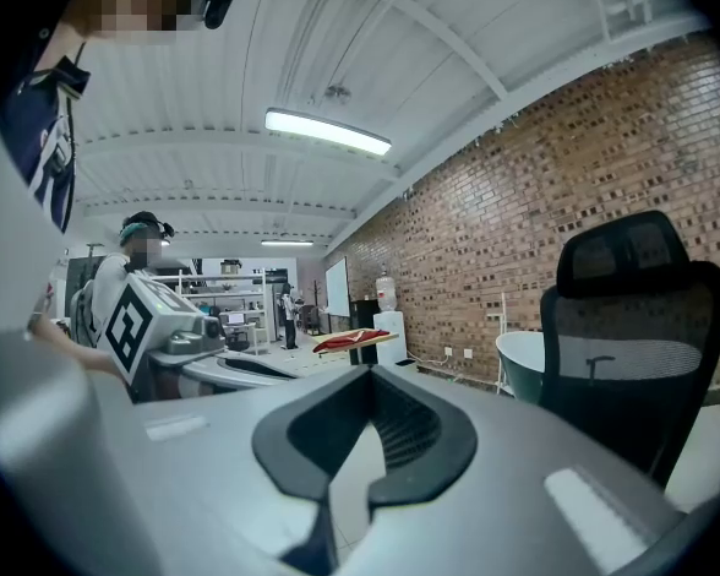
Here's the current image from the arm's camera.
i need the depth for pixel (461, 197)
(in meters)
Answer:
1.54
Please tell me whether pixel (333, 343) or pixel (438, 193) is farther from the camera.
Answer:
pixel (438, 193)
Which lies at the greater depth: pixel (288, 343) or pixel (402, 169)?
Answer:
pixel (288, 343)
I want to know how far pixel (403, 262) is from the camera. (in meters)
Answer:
2.40
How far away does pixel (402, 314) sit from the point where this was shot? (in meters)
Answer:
2.32
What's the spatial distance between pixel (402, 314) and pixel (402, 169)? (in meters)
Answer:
2.00
